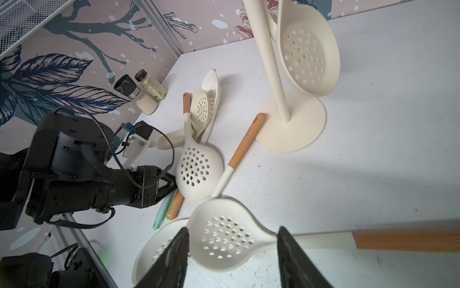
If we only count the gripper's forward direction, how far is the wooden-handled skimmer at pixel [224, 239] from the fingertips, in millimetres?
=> Depth-wise, along the approach, the wooden-handled skimmer at pixel [224, 239] lies in front of the fingers by 100mm.
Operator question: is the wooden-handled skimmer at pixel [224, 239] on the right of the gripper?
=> no
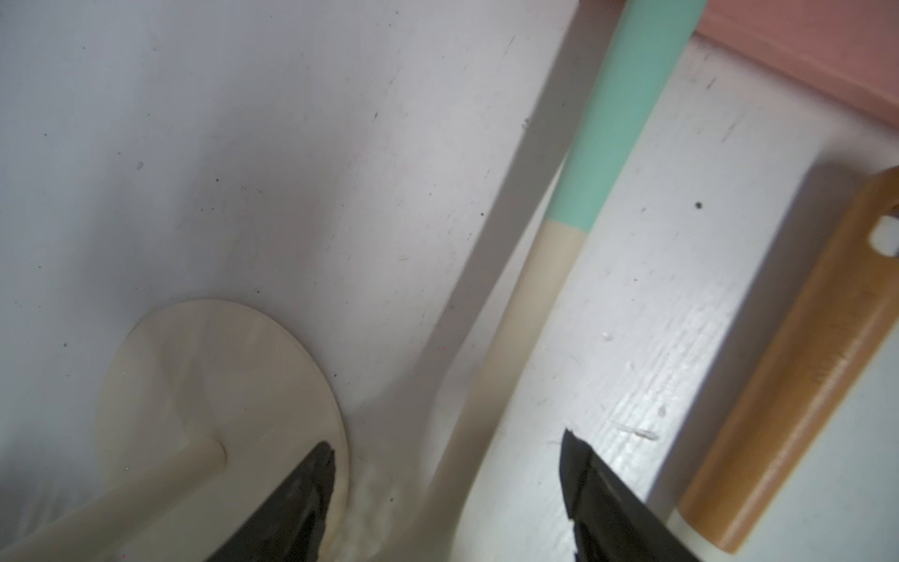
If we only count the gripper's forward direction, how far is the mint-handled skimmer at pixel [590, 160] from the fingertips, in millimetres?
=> Depth-wise, along the approach, the mint-handled skimmer at pixel [590, 160] lies in front of the fingers by 34mm.
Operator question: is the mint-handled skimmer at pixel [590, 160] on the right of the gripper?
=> yes
